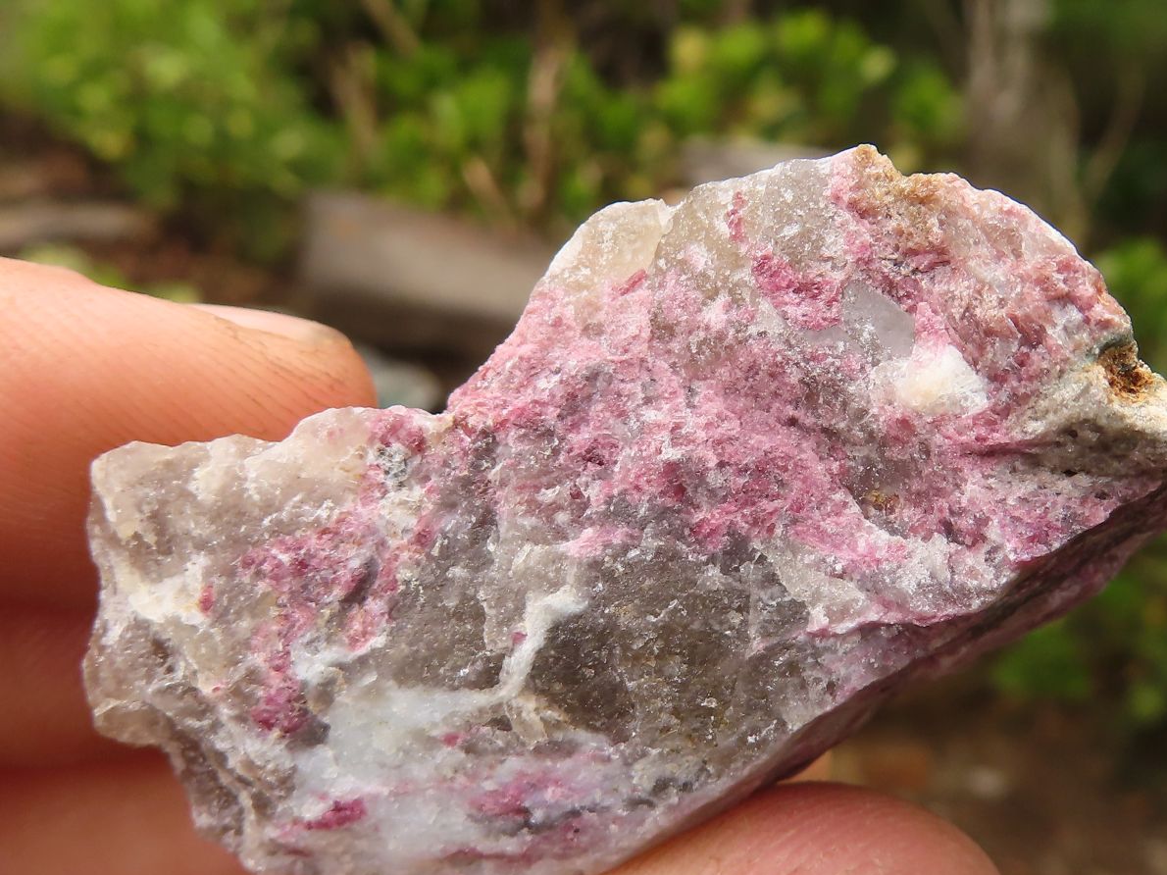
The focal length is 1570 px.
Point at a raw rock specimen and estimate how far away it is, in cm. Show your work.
Position in the image: (632, 541)
Edge pixels: (110, 734), (1130, 333)
Apparent size = √((1130 − 110)² + (734 − 333)²) = 1096 px
True size ≈ 5.2 cm
Distance = focal length × true size ÷ apparent size = 1570 × 5.2 ÷ 1096 = 7.4 cm
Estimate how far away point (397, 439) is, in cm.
7.5
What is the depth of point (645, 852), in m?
0.08
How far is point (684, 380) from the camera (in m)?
0.07
